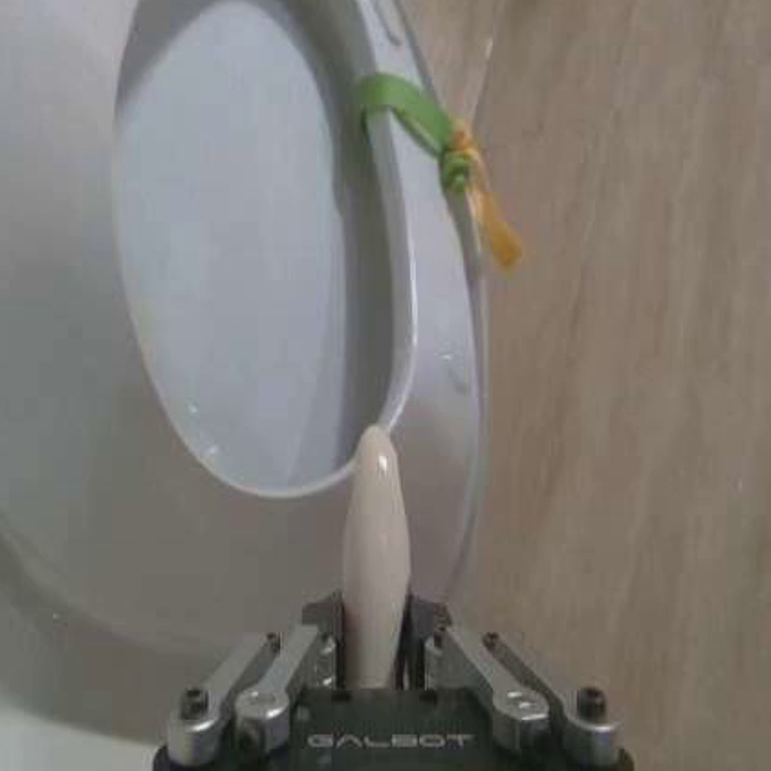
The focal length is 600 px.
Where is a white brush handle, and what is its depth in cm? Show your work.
Pixel: (376, 553)
Endpoints: (343, 557), (409, 557)
Apparent size = 409 - 343 = 66 px
Physical size ≈ 2.0 cm
Depth = focal length · physical size / apparent size = 600 · 2.0 / 66 = 18.2 cm
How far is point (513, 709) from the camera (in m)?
0.123
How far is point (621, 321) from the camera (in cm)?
73.6
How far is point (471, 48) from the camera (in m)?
1.017
